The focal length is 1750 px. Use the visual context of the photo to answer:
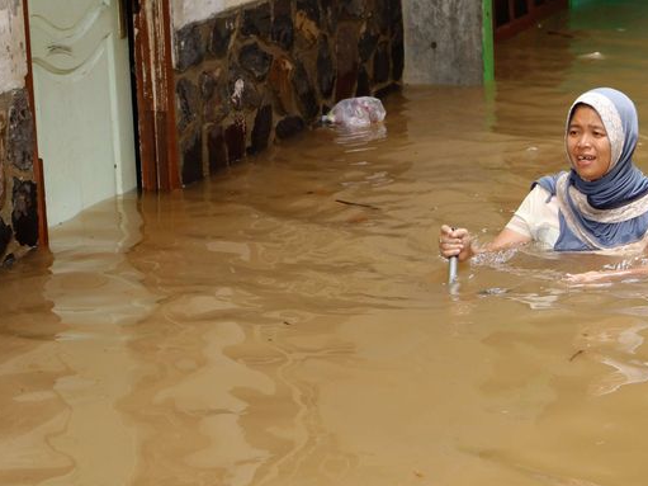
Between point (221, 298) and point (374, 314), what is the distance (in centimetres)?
64

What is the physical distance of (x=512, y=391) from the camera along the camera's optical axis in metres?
5.51

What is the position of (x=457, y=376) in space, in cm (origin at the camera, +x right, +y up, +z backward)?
(43, -43, -567)

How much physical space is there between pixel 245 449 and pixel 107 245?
8.44 feet

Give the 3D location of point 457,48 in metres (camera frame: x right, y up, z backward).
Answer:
(0.85, 1.23, -11.10)

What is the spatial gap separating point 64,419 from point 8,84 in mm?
2200

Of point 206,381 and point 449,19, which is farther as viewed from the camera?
point 449,19

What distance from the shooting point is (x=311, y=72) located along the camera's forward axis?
32.6 feet

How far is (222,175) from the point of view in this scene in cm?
886

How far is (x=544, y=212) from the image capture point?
6.73 m

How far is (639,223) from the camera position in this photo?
6582 millimetres

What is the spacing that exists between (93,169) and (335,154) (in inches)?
62.3

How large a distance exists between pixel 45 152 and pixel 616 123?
8.90 ft

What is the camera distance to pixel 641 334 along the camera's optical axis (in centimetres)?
600

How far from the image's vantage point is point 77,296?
680 cm

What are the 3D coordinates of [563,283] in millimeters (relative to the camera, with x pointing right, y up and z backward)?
(888, -149, -6549)

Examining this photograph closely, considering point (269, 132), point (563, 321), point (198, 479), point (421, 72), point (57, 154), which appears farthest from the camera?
point (421, 72)

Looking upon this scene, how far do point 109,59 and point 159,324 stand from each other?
88.1 inches

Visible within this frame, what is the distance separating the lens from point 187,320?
642cm

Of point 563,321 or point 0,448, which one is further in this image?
point 563,321

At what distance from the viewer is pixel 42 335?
6.30 metres

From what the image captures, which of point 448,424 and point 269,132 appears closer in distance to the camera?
point 448,424

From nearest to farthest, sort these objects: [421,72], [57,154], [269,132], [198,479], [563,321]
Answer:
[198,479] < [563,321] < [57,154] < [269,132] < [421,72]
